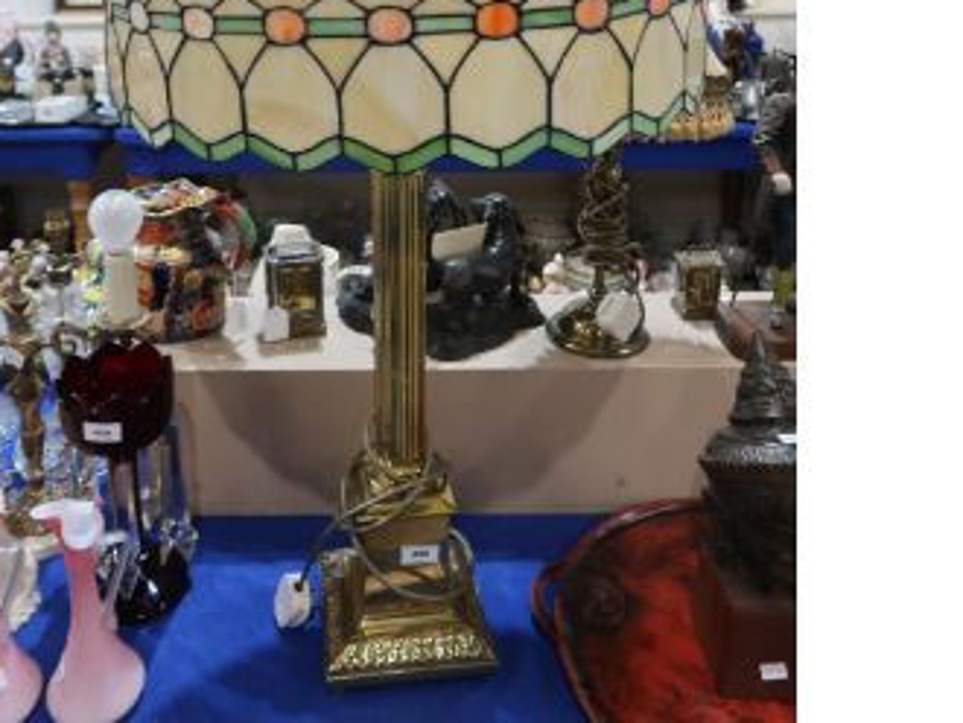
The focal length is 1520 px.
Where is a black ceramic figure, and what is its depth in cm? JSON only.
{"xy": [757, 479], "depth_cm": 144.4}
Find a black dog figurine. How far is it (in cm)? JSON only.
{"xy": [462, 281], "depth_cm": 175.9}
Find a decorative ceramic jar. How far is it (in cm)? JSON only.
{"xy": [188, 258], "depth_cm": 175.5}
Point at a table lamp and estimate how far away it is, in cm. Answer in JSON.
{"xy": [407, 65], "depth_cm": 105.9}
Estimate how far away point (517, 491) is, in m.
1.762
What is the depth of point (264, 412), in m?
1.718
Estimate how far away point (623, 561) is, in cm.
165.2
